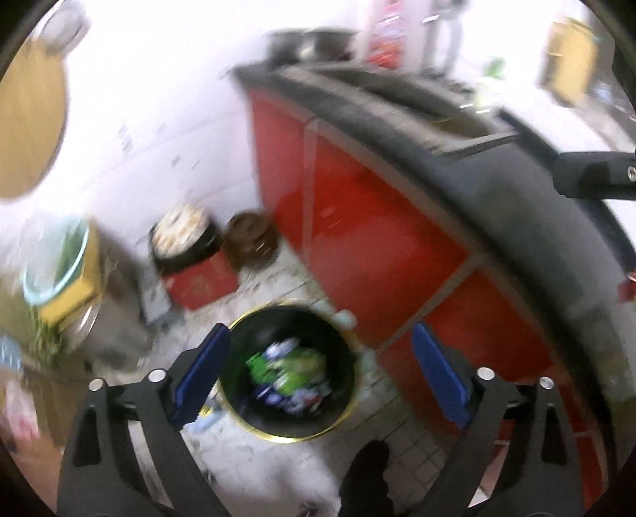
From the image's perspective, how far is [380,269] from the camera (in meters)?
0.485

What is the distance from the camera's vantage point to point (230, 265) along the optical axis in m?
0.864

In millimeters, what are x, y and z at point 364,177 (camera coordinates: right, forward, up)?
(77, 389, 135)

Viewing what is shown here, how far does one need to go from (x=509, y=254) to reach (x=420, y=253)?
0.175 m

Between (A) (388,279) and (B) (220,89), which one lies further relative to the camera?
(B) (220,89)

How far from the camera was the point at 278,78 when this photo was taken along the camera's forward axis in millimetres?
426

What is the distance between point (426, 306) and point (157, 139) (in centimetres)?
85.8

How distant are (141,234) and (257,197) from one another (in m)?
0.529

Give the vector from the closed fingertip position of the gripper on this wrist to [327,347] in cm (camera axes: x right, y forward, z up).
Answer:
(1.9, 34.5, -14.8)

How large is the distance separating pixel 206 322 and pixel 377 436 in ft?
2.557

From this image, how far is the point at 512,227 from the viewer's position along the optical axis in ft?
0.673

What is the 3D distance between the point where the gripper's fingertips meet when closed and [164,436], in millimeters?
98

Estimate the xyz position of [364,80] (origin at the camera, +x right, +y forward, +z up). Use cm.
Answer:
(13.1, 55.2, 50.8)

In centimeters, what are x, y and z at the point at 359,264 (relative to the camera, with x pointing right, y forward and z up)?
(9.3, 54.8, -1.3)

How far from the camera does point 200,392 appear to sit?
0.251ft

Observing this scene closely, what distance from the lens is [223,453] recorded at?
1.972ft

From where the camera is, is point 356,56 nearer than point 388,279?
No

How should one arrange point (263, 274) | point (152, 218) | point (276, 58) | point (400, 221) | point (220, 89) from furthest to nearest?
point (263, 274) → point (152, 218) → point (220, 89) → point (276, 58) → point (400, 221)

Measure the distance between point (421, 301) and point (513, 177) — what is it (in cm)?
27.2

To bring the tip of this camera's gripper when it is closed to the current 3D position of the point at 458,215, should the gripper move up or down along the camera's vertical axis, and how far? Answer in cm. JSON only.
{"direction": "up", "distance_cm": 8.2}

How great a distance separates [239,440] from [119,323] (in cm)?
57.4

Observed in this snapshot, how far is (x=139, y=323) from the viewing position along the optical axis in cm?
70.2

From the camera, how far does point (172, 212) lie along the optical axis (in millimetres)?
733

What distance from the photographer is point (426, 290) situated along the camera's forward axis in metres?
0.389

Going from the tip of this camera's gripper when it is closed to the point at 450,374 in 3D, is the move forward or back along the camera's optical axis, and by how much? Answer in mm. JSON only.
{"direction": "back", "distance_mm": 58}

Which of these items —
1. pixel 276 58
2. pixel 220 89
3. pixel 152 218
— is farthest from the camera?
pixel 152 218
